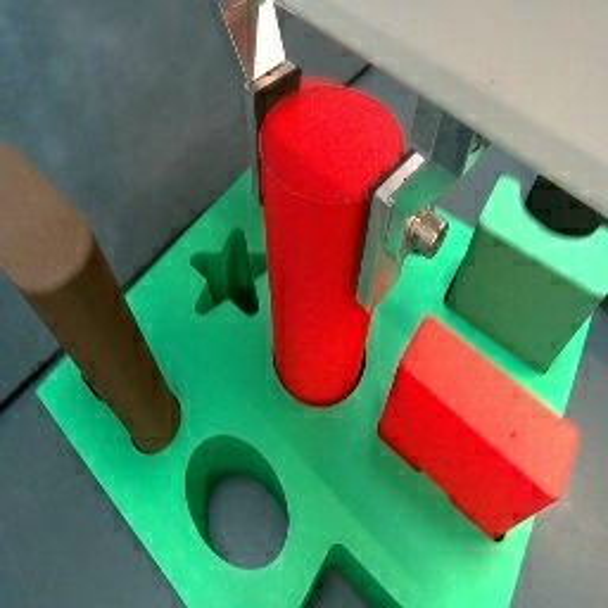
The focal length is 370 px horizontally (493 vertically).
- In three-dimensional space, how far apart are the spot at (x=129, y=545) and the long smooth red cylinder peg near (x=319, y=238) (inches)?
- 7.1 inches
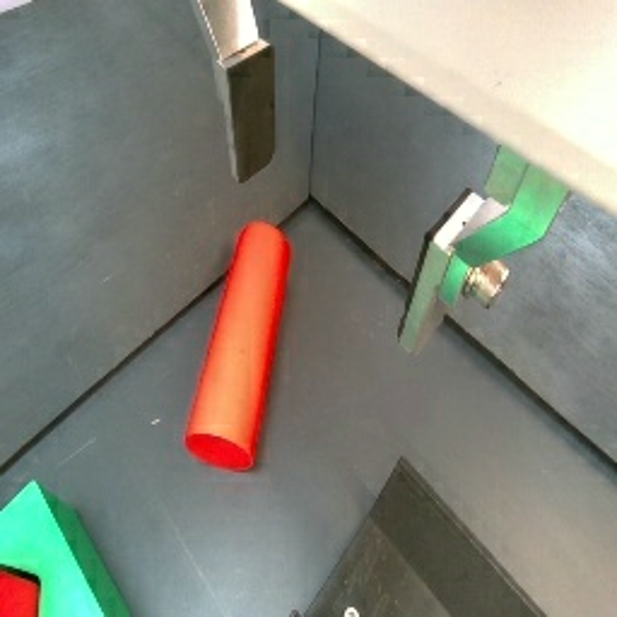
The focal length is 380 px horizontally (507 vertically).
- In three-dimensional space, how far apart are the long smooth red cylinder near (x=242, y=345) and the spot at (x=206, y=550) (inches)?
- 4.3 inches
